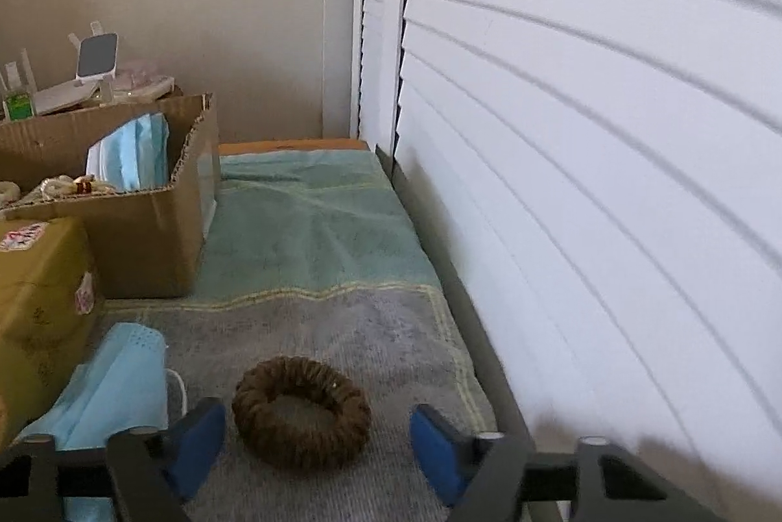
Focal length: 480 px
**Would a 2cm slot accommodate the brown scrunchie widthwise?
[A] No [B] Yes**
A

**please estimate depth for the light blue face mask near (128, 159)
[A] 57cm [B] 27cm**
B

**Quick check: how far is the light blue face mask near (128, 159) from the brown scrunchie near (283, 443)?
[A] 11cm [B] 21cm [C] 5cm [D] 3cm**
B

